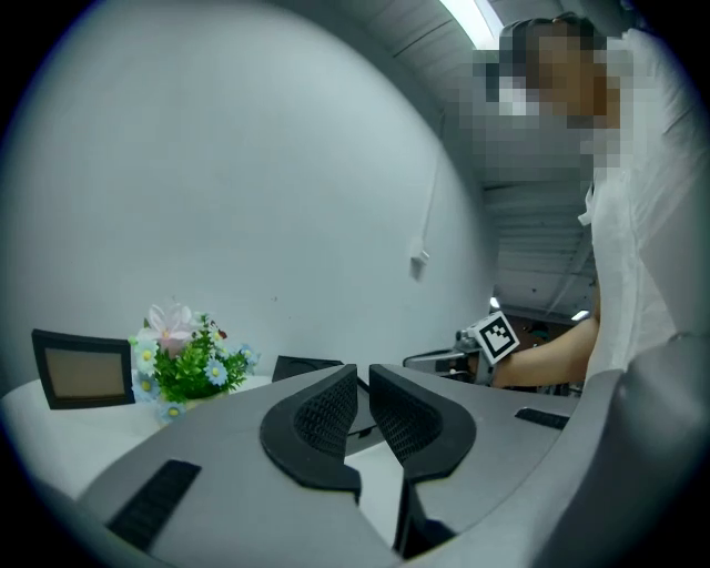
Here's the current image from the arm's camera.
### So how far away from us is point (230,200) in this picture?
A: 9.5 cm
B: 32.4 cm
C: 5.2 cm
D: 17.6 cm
B: 32.4 cm

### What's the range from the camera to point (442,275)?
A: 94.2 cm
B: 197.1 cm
A: 94.2 cm

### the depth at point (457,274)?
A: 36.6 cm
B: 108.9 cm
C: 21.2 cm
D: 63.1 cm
B: 108.9 cm

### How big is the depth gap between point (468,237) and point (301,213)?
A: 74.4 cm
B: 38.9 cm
A: 74.4 cm

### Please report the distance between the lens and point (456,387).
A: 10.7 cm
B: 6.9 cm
B: 6.9 cm

